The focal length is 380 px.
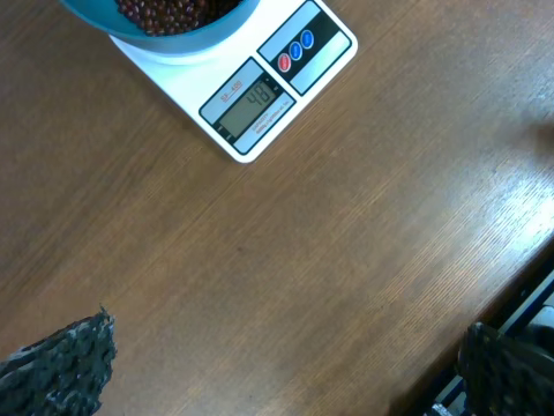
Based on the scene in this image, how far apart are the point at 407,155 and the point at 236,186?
162 mm

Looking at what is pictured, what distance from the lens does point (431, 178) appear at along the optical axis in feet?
1.122

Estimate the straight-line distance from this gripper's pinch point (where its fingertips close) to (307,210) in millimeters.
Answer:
252

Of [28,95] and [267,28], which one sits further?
[28,95]

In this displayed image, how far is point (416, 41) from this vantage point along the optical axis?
34.5 centimetres

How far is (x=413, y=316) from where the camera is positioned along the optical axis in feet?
1.115

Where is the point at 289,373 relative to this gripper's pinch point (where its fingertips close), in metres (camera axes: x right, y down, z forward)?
(0.008, 0.117, 0.246)

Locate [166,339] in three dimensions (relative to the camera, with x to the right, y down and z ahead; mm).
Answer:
(-99, 119, 343)

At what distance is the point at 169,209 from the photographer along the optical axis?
34.6cm

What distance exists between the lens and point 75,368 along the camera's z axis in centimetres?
8.1

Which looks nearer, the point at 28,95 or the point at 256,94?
the point at 256,94

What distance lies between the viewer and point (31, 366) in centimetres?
6.9

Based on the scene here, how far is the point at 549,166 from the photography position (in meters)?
0.340

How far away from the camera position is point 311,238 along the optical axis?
34.3cm

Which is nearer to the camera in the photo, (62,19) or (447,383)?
(447,383)

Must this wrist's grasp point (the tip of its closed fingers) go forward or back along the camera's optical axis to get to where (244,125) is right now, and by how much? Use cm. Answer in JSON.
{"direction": "forward", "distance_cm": 23.4}

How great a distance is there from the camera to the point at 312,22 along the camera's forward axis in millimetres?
327

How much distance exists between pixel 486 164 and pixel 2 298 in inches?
18.16

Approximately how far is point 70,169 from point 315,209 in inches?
8.93

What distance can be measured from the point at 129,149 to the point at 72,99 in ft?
0.233

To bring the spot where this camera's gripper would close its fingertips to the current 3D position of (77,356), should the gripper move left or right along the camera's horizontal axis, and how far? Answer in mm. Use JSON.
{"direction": "left", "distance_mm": 46}

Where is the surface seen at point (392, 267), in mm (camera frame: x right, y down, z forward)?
(107, 55, 341)

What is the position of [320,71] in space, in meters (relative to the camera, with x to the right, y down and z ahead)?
(0.039, -0.121, 0.330)

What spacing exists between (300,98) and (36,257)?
0.278m

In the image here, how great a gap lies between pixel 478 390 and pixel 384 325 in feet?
0.858
